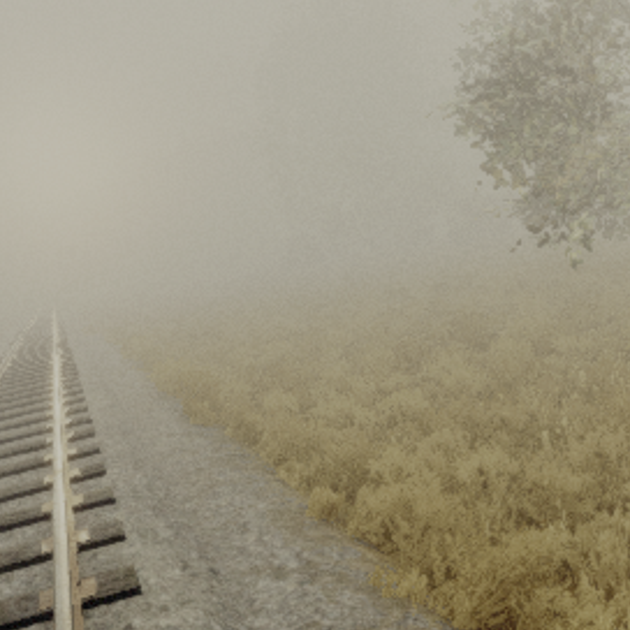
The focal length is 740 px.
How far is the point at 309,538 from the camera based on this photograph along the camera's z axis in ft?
18.8

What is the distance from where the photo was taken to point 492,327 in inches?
621

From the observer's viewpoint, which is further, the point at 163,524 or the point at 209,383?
the point at 209,383

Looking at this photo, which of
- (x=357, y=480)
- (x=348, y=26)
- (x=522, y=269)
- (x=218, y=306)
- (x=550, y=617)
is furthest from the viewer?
(x=348, y=26)

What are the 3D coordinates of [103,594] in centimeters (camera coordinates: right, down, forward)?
(-141, 185, 465)

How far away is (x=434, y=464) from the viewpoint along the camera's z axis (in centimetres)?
688

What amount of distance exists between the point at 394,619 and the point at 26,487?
4.80 metres

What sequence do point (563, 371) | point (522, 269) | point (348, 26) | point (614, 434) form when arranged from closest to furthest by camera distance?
point (614, 434) < point (563, 371) < point (522, 269) < point (348, 26)

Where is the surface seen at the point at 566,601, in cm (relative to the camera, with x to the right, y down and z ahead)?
(142, 165, 433)

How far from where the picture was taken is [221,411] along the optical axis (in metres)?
11.8

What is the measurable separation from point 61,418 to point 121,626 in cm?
736

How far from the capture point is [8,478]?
829cm

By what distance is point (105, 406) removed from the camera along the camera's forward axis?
1207 cm

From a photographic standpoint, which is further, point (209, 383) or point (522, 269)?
point (522, 269)

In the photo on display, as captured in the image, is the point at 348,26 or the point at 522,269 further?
the point at 348,26

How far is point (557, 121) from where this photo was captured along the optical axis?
41.5 ft

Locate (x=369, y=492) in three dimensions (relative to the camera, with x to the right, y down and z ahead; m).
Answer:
(0.46, 1.61, 6.68)

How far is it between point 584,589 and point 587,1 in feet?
34.4

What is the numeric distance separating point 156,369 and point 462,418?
23.1ft
